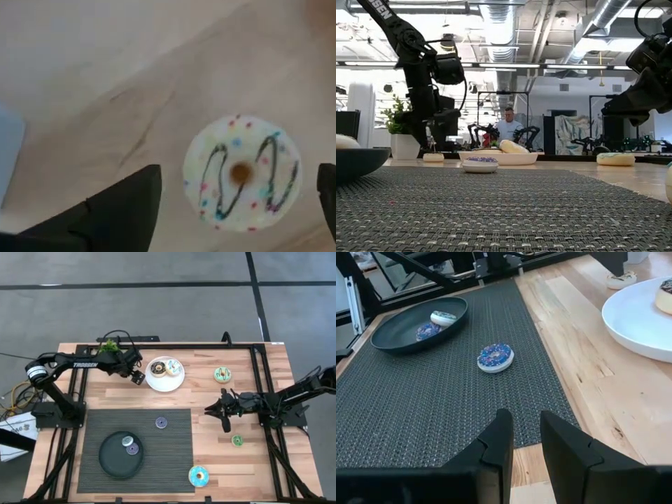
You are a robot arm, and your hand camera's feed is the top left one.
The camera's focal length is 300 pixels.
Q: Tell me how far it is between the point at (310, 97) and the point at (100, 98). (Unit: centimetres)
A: 9.6 centimetres
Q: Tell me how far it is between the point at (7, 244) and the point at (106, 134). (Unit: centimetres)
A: 10.3 centimetres
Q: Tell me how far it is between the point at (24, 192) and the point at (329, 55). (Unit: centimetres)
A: 15.4 centimetres
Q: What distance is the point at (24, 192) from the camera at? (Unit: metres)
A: 0.150 metres
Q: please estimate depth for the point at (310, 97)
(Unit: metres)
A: 0.126 metres
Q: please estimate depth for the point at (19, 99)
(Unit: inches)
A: 6.0 inches
